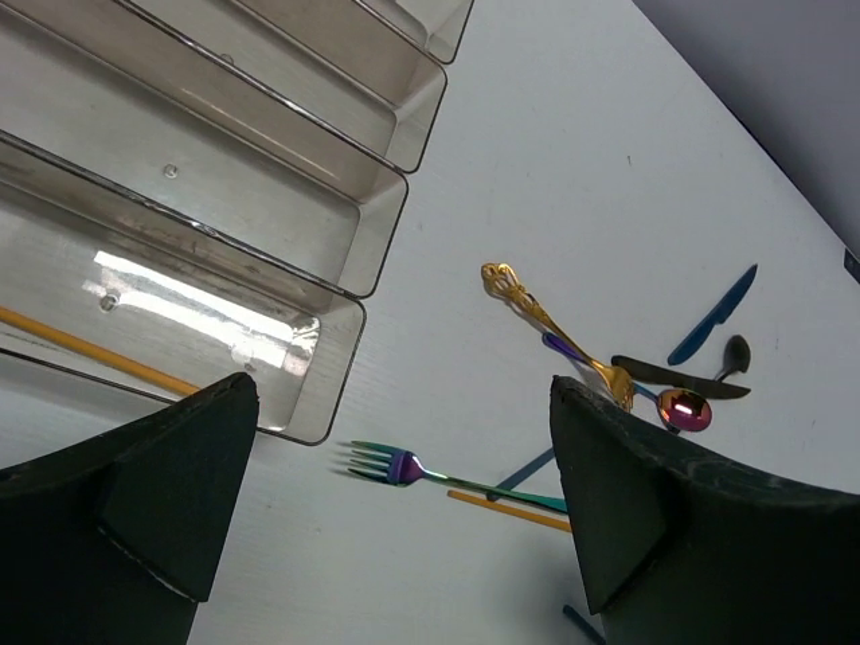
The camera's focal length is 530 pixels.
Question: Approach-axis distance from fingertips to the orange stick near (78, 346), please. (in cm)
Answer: 7.3 cm

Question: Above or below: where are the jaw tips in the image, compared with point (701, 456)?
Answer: above

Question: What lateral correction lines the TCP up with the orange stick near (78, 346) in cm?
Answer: left: 16.4 cm

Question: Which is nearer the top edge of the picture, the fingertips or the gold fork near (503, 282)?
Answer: the gold fork near (503, 282)

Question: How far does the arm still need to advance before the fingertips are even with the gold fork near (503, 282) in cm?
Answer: 20.2 cm

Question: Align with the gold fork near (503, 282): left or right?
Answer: right

